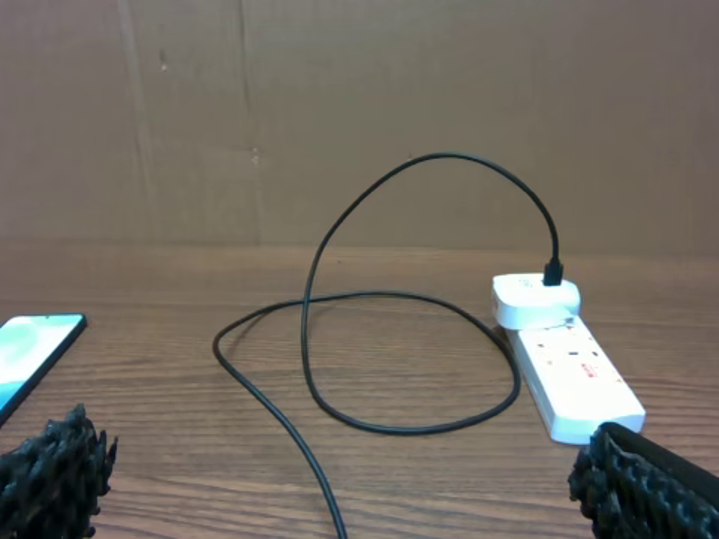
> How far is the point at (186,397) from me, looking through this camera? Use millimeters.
378 mm
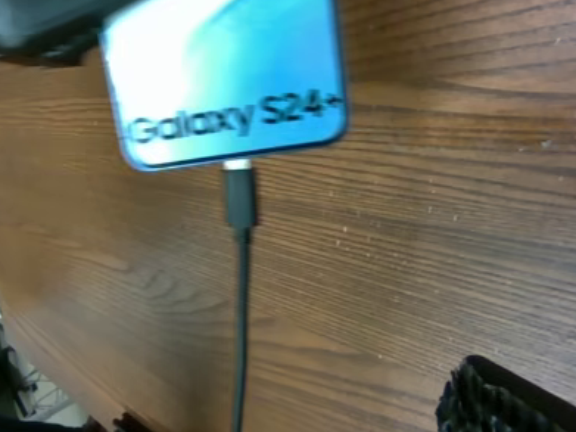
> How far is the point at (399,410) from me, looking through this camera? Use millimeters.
302 mm
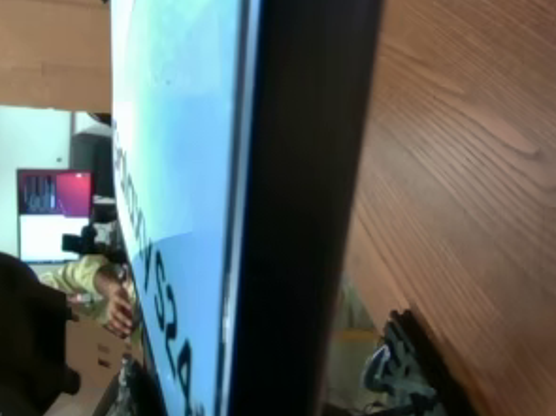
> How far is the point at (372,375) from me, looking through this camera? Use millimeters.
606 mm
